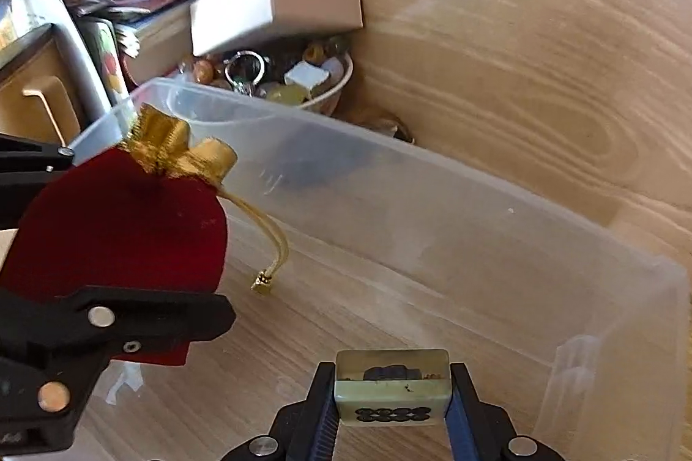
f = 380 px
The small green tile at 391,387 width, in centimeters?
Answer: Roughly 3.4 centimeters.
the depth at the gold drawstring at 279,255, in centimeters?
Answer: Roughly 18.1 centimeters.
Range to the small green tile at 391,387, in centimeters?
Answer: Roughly 10.6 centimeters.
